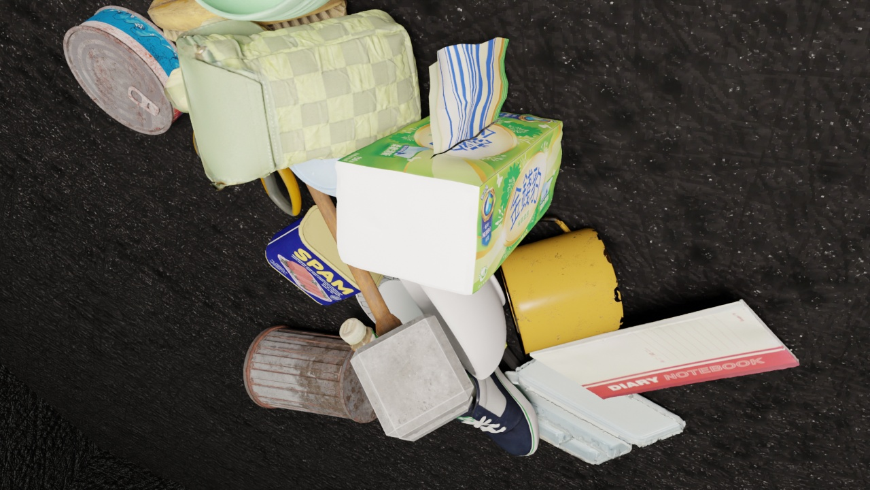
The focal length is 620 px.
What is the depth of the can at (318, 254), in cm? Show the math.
Endpoints: (290, 224), (332, 304)
True size ~ 10.6 cm
Size in pixels = sqrt((332 - 290)**2 + (304 - 224)**2) = 90 px
Distance = focal length * true size / size in pixels = 620 * 10.6 / 90 = 73.0 cm
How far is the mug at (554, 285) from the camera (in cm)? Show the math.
Endpoints: (543, 218), (575, 340)
True size ~ 11.6 cm
Size in pixels = sqrt((575 - 543)**2 + (340 - 218)**2) = 126 px
Distance = focal length * true size / size in pixels = 620 * 11.6 / 126 = 57.1 cm
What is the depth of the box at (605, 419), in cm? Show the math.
Endpoints: (506, 372), (682, 431)
True size ~ 23.8 cm
Size in pixels = sqrt((682 - 506)**2 + (431 - 372)**2) = 186 px
Distance = focal length * true size / size in pixels = 620 * 23.8 / 186 = 79.3 cm
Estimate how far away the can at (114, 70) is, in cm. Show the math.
Endpoints: (71, 28), (169, 127)
True size ~ 15.0 cm
Size in pixels = sqrt((169 - 71)**2 + (127 - 28)**2) = 139 px
Distance = focal length * true size / size in pixels = 620 * 15.0 / 139 = 66.9 cm
